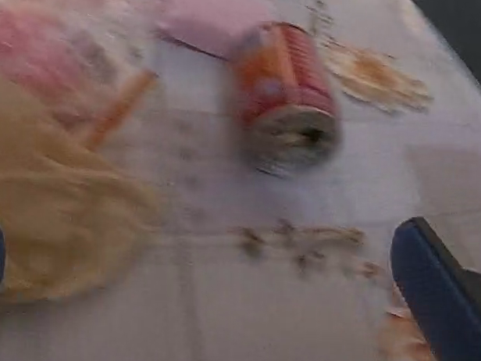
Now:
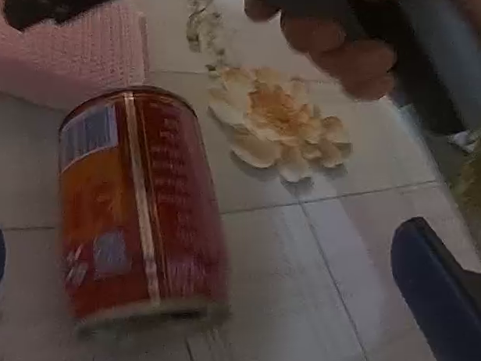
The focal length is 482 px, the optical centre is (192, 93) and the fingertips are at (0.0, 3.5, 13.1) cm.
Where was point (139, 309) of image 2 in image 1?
[287, 112]
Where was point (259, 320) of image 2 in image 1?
[365, 177]
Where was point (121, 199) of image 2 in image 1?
[273, 64]
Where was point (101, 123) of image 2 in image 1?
[259, 38]
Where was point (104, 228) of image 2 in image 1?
[264, 77]
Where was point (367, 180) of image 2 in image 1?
[442, 117]
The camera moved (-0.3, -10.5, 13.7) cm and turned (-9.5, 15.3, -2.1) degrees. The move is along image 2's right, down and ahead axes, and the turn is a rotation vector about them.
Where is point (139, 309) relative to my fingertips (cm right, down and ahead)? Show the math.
In image 1: (287, 112)
Lens distortion: large, but it has little effect on this depth
Corrected for the turn = (287, 112) rotated by (9.5, -15.3, 2.1) degrees = (158, 33)
Shift in y = 33 - 309 = -276 px
Pixels from centre = 33 - 93 = -60 px
Depth = (focal length · move down - pixels from centre · move ahead) / shift = (482 · (-10.5) - (-60) · 13.7) / (-276) = (-5061 - (-822)) / (-276) = -4239 / (-276) = 15.4 cm
Right of the camera ≈ -1.8 cm
Down from the camera ≈ 7.5 cm
From the fingertips = (right, down, depth) - fingertips = (-1.8, 7.5, 15.4) - (0.0, 3.5, 13.1) = (-1.8, 4.0, 2.3) cm
Would closing now pinch that exact spot? no
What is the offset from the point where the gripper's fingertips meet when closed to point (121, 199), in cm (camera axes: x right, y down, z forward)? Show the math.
In image 1: (273, 64)
Lens distortion: small
Corrected for the turn = (273, 64) rotated by (9.5, -15.3, 2.1) degrees = (146, -17)
Shift in y = -17 - 199 = -216 px
Pixels from centre = -17 - 93 = -110 px
Depth = (focal length · move down - pixels from centre · move ahead) / shift = (482 · (-10.5) - (-110) · 13.7) / (-216) = (-5061 - (-1507)) / (-216) = -3554 / (-216) = 16.5 cm
Right of the camera = (x - centre x) · depth / focal length = (121 - 192) · 16.5 / 482 = -2.4 cm
Down from the camera = (y - centre y) · depth / focal length = (199 - 93) · 16.5 / 482 = 3.6 cm
From the fingertips = (right, down, depth) - fingertips = (-2.4, 3.6, 16.5) - (0.0, 3.5, 13.1) = (-2.4, 0.1, 3.4) cm
Would closing now pinch that exact spot? no
